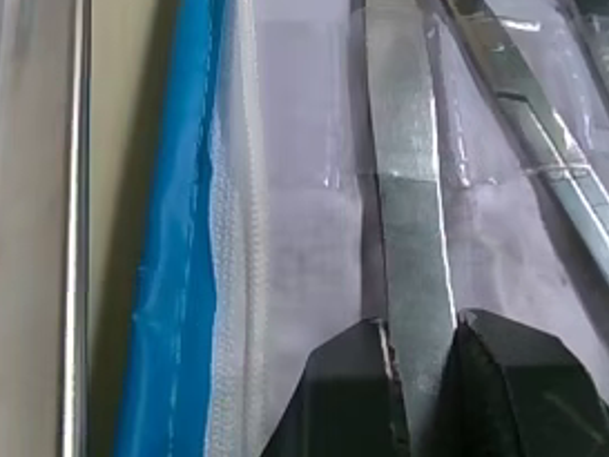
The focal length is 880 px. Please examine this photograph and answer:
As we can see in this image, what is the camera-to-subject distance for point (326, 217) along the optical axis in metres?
0.113

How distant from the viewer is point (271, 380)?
9.9 centimetres

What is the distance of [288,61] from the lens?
0.426 feet

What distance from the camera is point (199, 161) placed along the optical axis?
0.387ft

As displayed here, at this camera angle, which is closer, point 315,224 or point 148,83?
point 315,224

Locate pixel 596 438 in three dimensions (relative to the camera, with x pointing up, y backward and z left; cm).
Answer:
(-1.7, -6.8, -2.3)

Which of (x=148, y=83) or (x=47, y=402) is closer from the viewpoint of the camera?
(x=47, y=402)

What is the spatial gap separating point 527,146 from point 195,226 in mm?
47

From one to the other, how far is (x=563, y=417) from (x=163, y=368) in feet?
0.154

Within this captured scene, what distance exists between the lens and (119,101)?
14.0 cm

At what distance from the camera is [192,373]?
0.099 meters

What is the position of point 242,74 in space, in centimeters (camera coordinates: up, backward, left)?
(2.1, -12.2, 0.8)

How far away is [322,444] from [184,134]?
0.061m

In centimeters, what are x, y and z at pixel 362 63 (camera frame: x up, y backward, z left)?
(2.4, -13.0, -0.9)

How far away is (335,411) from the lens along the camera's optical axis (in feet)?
0.241

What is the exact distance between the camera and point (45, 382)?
0.103 metres

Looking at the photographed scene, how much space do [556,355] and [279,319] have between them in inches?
1.41

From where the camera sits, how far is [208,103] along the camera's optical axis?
123 millimetres

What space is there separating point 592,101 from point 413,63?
0.087ft

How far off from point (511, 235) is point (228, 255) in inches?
1.43
